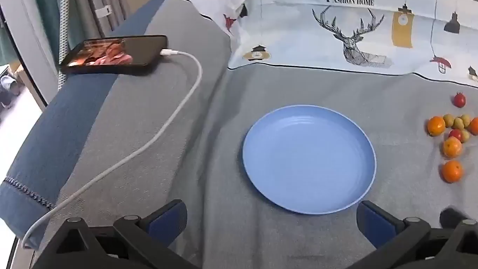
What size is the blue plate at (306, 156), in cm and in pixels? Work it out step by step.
True size: about 19.6 cm
Edges: (243, 159), (375, 159)
Size in pixels = 375 - 243 = 132 px
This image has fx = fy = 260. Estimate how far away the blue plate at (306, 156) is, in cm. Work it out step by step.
Depth = focal length * true size / size in pixels = 260 * 19.6 / 132 = 38.6 cm
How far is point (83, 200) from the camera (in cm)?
16.9
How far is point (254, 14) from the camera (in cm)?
61.2
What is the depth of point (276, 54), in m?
0.583
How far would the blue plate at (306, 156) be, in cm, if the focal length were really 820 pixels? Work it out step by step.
Depth = focal length * true size / size in pixels = 820 * 19.6 / 132 = 121.8 cm
